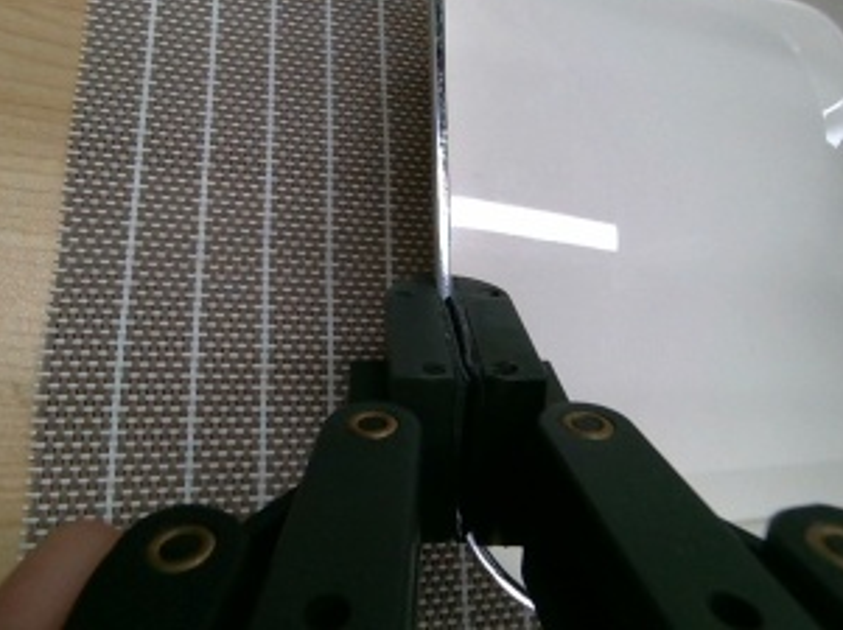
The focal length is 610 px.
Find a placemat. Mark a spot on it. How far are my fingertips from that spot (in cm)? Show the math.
Where the fingertips would meet: at (441, 334), depth ≈ 11.4 cm
Placemat: at (247, 197), depth ≈ 12.3 cm
Ahead = object depth − fingertip depth = 12.3 − 11.4 = 0.9 cm
Right of the fingertips ≈ -3.8 cm
Down from the fingertips ≈ -2.7 cm
Total distance = √(ahead² + right² + down²) = √(0.9² + (-3.8)² + (-2.7)²) = 4.7 cm
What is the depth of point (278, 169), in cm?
12.7
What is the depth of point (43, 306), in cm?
10.8
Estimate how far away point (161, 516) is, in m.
0.059
